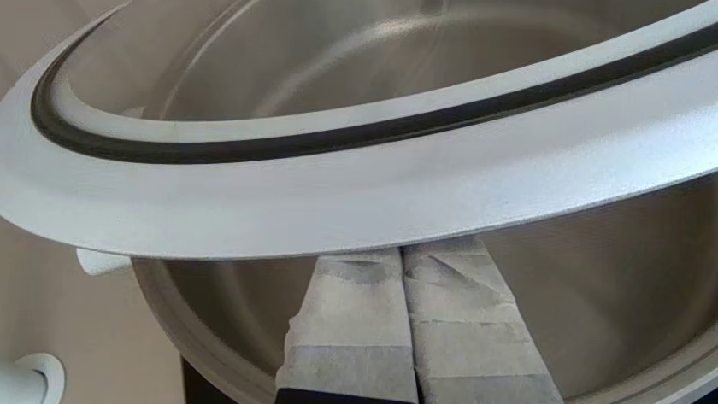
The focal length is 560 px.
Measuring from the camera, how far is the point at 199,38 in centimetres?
32.9

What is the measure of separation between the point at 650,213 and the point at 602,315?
61 millimetres

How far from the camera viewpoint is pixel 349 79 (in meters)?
0.410

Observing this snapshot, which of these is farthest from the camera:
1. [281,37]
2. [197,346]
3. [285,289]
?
[281,37]

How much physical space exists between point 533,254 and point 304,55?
21.1cm

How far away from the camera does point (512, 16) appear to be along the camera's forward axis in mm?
394

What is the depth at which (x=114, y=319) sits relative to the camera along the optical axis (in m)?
0.378

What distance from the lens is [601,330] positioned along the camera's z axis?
27.6cm

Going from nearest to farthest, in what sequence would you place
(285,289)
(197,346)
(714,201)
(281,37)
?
(197,346) → (714,201) → (285,289) → (281,37)

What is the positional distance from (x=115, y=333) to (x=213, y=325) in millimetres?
148

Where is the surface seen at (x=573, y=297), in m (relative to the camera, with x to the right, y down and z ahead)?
(0.111, 0.050, 0.293)

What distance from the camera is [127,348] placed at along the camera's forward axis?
0.363 metres

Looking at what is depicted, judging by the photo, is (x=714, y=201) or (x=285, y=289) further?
(x=285, y=289)

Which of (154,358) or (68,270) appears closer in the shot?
(154,358)

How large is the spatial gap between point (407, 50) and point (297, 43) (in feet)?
0.268

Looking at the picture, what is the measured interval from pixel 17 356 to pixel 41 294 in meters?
0.047

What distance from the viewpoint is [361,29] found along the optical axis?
0.410 meters

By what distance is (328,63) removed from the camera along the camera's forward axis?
16.20 inches

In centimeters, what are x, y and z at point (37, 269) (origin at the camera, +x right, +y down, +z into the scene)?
(-25.0, 5.2, 42.4)

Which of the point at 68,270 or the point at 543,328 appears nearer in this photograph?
the point at 543,328

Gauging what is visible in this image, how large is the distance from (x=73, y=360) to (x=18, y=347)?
0.054 meters

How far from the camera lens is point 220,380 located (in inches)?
8.39

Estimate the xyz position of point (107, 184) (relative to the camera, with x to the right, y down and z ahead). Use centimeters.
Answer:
(-5.3, -0.4, 11.5)
